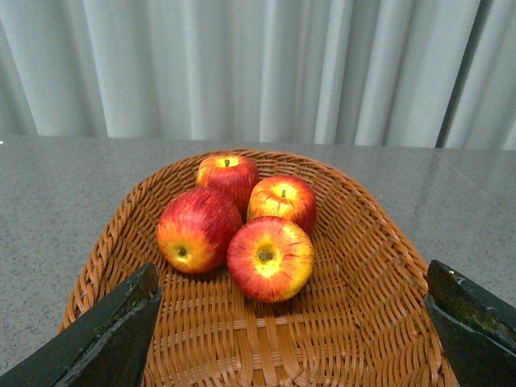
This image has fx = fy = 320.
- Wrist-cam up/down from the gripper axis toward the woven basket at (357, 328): Down
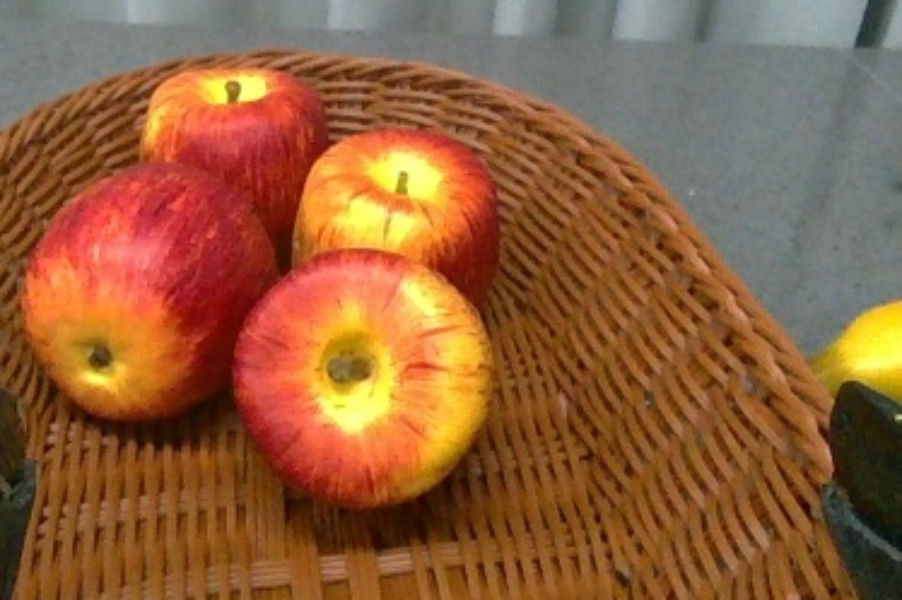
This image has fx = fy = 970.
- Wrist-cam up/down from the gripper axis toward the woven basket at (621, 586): Down
